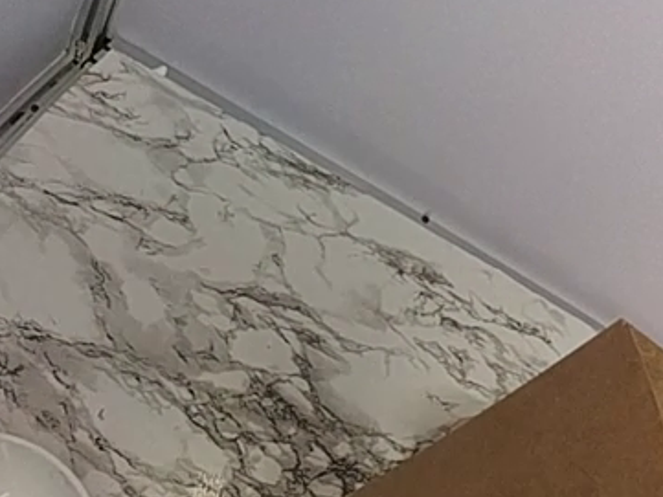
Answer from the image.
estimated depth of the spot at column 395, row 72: 60.8cm
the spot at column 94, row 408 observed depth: 38.8cm
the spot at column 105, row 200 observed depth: 49.1cm
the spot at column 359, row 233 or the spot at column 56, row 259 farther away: the spot at column 359, row 233
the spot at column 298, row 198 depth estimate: 60.8cm
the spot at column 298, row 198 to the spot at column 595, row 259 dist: 37.4cm
